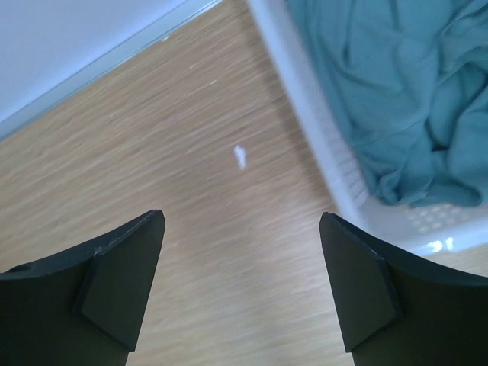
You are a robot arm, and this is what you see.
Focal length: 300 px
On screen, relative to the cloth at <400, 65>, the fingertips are lower.
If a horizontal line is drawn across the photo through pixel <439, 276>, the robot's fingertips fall above it.
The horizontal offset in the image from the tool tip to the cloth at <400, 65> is 5.5 inches to the right.
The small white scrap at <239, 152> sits 14.7 inches from the camera.
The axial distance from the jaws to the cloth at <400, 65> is 6.5 inches.
